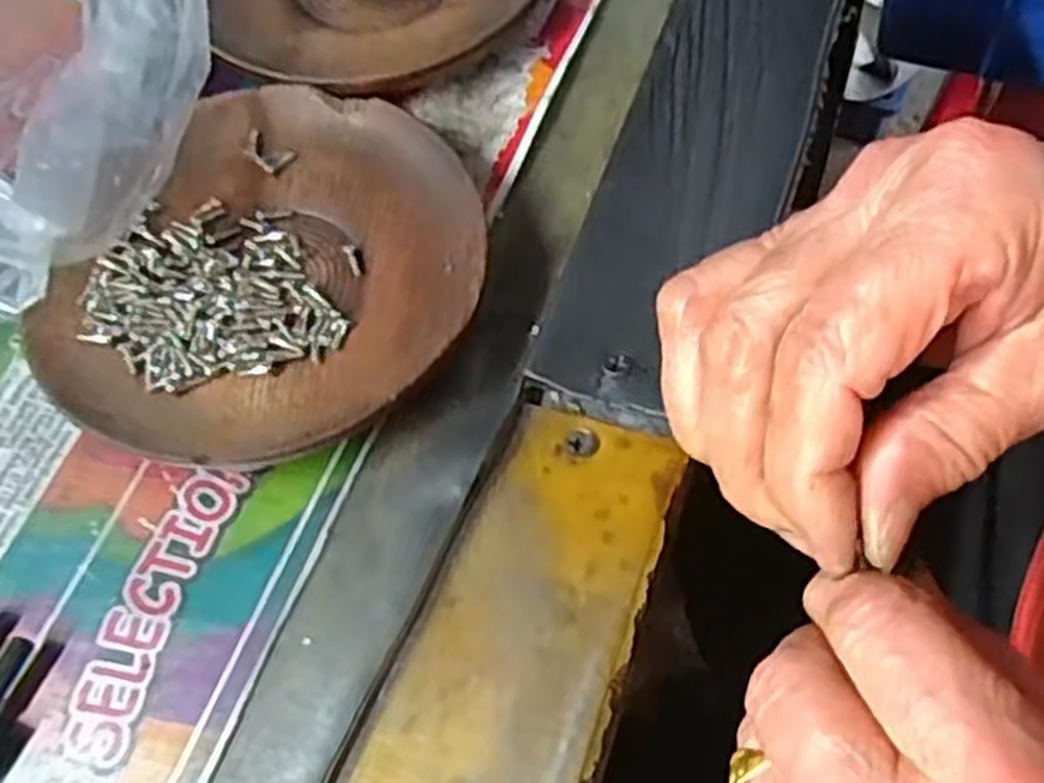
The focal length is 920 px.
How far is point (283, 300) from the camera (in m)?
0.232
